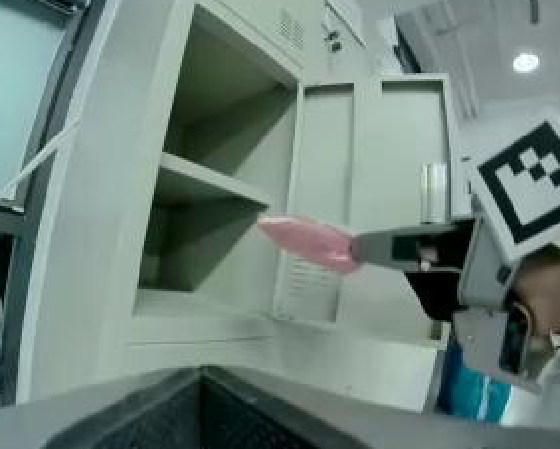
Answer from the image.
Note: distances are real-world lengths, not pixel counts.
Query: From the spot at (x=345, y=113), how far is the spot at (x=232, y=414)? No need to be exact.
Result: Straight line: 20 inches.
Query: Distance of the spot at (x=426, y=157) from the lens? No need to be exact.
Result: It's roughly 18 inches from the lens.
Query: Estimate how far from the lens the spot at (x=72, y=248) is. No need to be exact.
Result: 15 inches or so.
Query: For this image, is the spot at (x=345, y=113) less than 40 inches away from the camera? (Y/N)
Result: Y
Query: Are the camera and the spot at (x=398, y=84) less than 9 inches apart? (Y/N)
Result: N
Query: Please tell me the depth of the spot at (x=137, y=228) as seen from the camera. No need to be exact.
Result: 11 inches, roughly.
